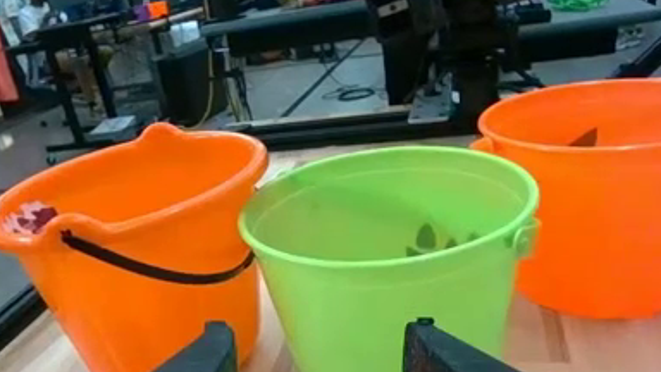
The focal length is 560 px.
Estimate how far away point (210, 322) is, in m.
0.107
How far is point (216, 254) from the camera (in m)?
0.290
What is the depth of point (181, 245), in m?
0.274
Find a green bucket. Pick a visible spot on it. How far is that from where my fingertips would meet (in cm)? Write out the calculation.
Where the fingertips would meet: at (323, 345), depth: about 11.0 cm
Green bucket: at (388, 233), depth: about 36.4 cm
Forward = object depth - fingertip depth = 36.4 - 11.0 = 25.4 cm
Right of the fingertips: about 6.6 cm
Down from the fingertips: about -2.9 cm
Straight-line distance = sqrt(forward^2 + right^2 + down^2) = sqrt(25.4^2 + 6.6^2 + (-2.9)^2) = 26.4 cm
